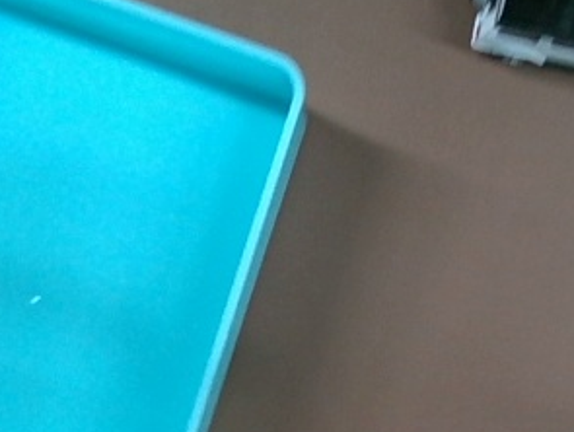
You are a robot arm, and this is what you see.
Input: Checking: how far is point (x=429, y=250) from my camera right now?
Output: about 38.9 centimeters
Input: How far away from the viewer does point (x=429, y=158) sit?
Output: about 38.7 centimeters
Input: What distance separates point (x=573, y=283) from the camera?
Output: about 37.8 centimeters
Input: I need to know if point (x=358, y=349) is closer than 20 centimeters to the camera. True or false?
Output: false
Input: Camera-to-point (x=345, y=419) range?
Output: about 39.6 centimeters
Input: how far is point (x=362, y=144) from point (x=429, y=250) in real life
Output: about 6.4 centimeters
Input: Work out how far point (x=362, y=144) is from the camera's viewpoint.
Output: about 39.3 centimeters
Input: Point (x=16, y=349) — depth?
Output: about 42.6 centimeters
